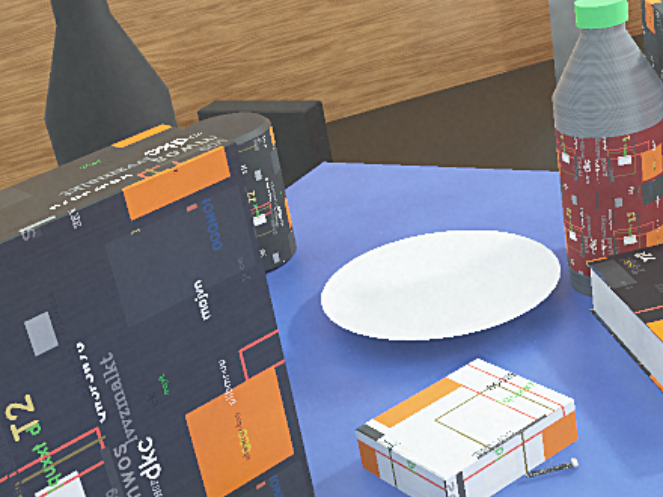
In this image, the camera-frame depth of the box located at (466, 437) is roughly 0.589 m.
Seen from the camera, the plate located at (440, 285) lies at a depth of 0.802 m.
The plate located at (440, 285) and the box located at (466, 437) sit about 0.225 m from each other.
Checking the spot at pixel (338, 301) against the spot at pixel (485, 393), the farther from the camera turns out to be the spot at pixel (338, 301).
